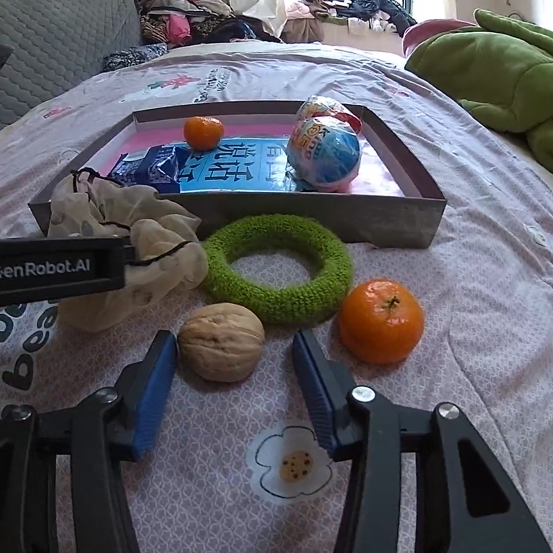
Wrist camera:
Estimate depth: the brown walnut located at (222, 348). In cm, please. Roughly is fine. Approx. 11 cm.
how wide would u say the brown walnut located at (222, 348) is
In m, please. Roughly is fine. Approx. 0.03 m.
